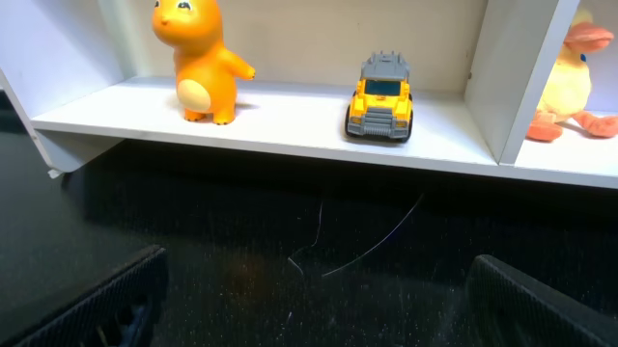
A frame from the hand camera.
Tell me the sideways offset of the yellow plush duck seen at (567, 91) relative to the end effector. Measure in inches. right: 9.4
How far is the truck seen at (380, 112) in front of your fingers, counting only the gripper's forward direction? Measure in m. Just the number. 0.209
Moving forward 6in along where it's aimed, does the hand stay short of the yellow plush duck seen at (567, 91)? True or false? true
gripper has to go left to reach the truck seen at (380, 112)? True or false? false
